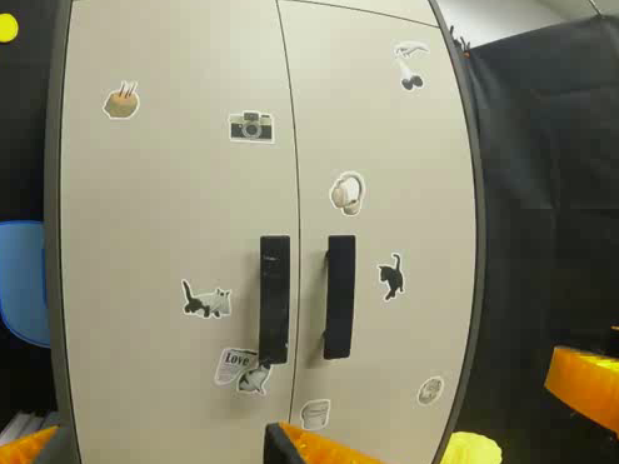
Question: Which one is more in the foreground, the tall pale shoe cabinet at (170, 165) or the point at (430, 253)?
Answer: the tall pale shoe cabinet at (170, 165)

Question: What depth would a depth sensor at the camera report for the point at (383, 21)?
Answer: 19.5 inches

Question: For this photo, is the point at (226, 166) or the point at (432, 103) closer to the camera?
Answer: the point at (226, 166)

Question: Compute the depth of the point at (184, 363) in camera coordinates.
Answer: 15.8 inches

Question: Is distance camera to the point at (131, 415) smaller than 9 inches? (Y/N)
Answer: N

